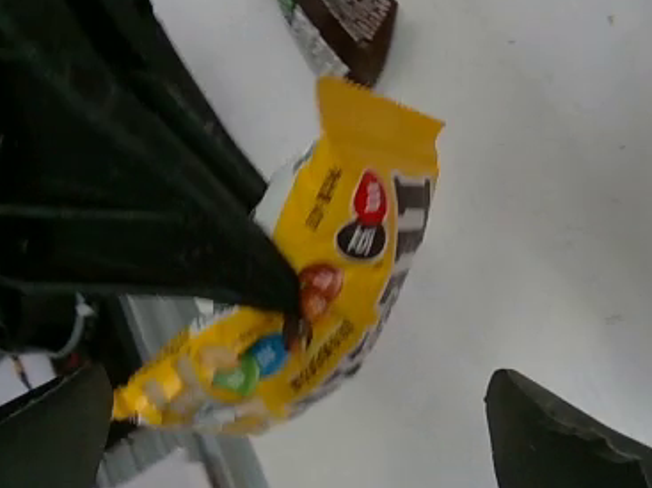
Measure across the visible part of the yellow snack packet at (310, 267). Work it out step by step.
Physical span ≈ 10.4 cm
Opposite edges: (204, 430), (413, 111)
Apparent span = √((413 - 204)² + (430 - 111)²) = 381 px
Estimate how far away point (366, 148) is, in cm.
16.3
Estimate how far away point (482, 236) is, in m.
0.319
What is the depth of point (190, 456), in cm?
41.9
